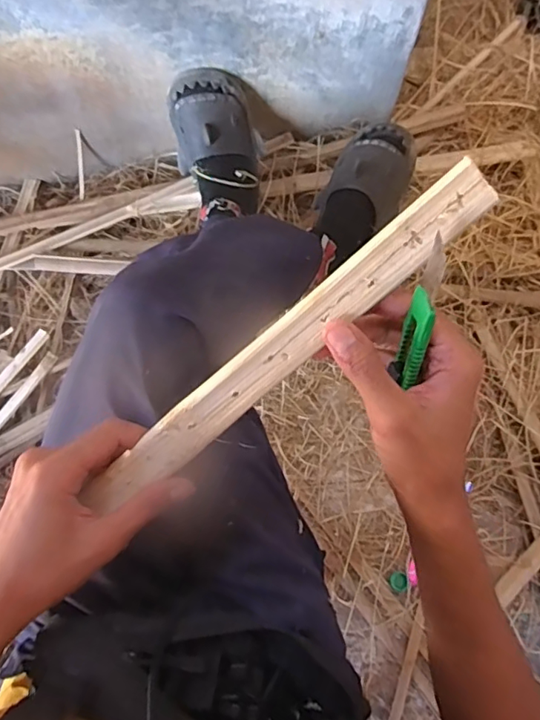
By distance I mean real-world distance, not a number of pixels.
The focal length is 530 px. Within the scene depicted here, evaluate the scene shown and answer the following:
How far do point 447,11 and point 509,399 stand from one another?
843 millimetres

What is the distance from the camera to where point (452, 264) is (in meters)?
0.92

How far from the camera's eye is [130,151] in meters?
1.05

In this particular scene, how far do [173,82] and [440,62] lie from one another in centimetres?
55.6

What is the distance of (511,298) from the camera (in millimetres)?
946

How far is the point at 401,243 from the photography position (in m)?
0.30

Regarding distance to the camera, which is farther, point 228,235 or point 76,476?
point 228,235

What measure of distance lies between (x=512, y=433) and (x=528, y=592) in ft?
0.86

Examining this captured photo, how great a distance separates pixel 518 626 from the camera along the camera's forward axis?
2.913 feet

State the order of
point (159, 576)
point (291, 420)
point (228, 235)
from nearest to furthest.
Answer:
1. point (159, 576)
2. point (228, 235)
3. point (291, 420)

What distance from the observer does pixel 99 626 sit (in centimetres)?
39.7

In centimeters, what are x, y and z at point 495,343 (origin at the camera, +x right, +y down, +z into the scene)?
(39.6, -2.9, 93.6)

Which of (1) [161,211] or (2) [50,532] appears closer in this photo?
(2) [50,532]

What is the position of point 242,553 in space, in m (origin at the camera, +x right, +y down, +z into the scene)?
(-0.028, 0.199, 0.551)

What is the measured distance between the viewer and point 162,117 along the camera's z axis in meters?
0.96

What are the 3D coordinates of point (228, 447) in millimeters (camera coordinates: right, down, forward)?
(-45, 95, 579)

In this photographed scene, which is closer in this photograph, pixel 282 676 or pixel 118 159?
pixel 282 676

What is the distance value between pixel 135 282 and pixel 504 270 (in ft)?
2.33

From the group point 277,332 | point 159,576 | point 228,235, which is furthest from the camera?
point 228,235

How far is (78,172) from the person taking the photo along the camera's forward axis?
1.03 metres

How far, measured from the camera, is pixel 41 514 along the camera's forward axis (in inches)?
12.97

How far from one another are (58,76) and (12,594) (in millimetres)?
807

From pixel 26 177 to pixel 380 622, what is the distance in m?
1.07
